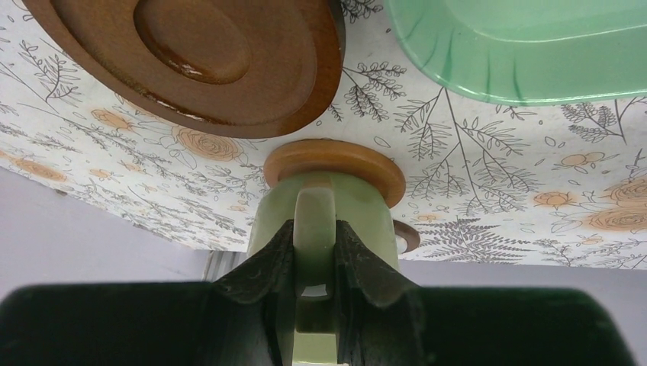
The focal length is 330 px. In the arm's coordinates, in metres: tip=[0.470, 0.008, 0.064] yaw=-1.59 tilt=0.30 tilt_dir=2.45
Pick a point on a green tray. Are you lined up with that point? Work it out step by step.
Green tray: at (515, 52)
Spot straight below the gripper: (336, 147)
Gap right in the image ≈ 0.055 m
Gap up in the image ≈ 0.070 m
Image right, in the arm's axes = (cos(yaw), sin(yaw)) = (cos(-1.59), sin(-1.59)) = (-0.019, -1.000)
Image up, in the arm's axes = (-sin(yaw), cos(yaw)) = (1.000, -0.019)
Move = gap right × image right + gap up × image up = 0.055 × (-0.019, -1.000) + 0.070 × (1.000, -0.019) = (0.069, -0.056) m
Goal = tip + move = (0.470, 0.008) + (0.069, -0.056) = (0.539, -0.048) m
Length of the move = √(0.069² + (-0.056)²) = 0.089 m
Lined up (within 0.02 m)? 0.089 ≥ 0.02, so no
